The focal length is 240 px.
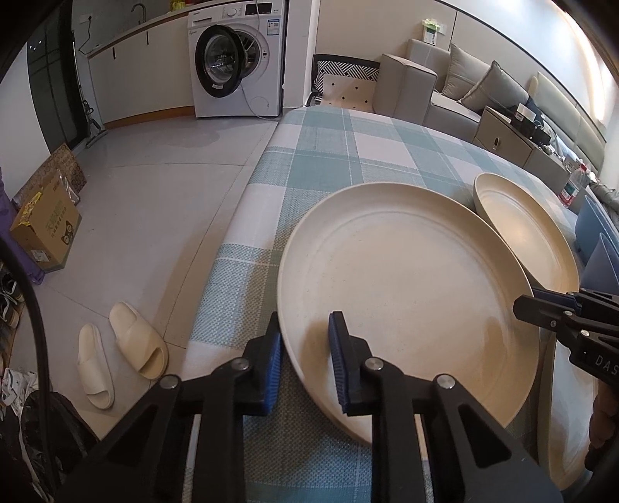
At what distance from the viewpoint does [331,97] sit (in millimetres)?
1644

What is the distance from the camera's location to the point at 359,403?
0.206ft

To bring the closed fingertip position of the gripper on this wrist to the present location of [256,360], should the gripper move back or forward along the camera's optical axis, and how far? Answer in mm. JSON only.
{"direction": "back", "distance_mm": 48}

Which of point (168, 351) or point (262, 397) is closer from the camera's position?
point (262, 397)

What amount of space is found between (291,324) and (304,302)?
0.062ft

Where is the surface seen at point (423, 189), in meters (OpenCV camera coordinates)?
(0.101, -0.059, 0.183)

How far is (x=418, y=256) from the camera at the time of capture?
0.168m

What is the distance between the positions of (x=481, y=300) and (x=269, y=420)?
0.170 m

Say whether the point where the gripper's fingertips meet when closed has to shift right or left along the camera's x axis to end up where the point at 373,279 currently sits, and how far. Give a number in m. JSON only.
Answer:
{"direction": "right", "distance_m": 0.043}

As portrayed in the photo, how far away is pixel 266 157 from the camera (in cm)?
23.7

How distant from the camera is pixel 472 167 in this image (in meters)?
0.292

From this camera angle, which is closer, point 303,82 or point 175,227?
point 175,227

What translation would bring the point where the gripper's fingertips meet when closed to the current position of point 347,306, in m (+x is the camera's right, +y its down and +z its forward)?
(0.024, -0.005, 0.009)

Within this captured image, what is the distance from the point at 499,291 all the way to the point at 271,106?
1544 mm

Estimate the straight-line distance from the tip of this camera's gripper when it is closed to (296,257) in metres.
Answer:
0.037

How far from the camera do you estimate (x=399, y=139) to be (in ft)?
0.998

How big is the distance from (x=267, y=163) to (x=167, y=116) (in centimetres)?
189.8

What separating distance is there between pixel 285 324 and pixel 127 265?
81.8 centimetres

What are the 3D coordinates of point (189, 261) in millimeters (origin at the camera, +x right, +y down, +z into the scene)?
(-375, 14, 691)

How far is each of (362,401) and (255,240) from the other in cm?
13.1

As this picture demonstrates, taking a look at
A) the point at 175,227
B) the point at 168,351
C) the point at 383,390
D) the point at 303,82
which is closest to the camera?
the point at 383,390

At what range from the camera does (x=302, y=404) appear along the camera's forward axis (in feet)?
0.349

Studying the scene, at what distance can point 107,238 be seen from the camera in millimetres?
705

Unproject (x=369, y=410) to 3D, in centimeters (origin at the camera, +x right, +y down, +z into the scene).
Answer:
(2.0, 5.0, 6.4)

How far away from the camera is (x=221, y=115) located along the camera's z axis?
1316 mm

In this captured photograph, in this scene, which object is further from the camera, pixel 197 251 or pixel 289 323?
pixel 197 251

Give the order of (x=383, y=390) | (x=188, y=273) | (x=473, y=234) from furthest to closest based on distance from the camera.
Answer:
1. (x=188, y=273)
2. (x=473, y=234)
3. (x=383, y=390)
